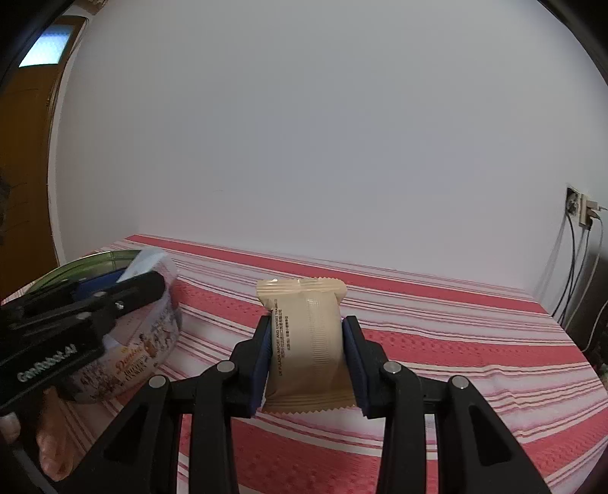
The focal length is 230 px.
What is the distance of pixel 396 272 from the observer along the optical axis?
43.4cm

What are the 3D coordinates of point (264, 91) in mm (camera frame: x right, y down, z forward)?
(-67, -322, 355)

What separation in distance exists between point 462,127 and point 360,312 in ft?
1.243

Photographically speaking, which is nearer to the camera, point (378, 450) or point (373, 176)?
point (378, 450)

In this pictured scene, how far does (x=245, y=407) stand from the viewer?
63 millimetres

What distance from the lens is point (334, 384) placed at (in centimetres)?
9.5

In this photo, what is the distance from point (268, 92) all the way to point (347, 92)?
0.148 metres

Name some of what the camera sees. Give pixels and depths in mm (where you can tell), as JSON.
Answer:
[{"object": "tin", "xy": [148, 342]}, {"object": "beige snack packet", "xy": [307, 342], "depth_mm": 100}]

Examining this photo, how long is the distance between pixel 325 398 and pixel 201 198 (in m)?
0.499

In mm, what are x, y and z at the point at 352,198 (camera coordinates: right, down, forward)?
(95, -112, 402)

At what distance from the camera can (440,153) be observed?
33.0cm

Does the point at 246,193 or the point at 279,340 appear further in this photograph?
the point at 246,193

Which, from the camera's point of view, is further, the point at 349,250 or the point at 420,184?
the point at 349,250

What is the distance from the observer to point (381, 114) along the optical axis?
32.9cm

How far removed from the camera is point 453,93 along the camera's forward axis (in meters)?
0.272

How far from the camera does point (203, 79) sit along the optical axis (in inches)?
14.37

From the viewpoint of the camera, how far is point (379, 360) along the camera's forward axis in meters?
0.082

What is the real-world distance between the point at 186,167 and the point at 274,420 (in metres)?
0.519
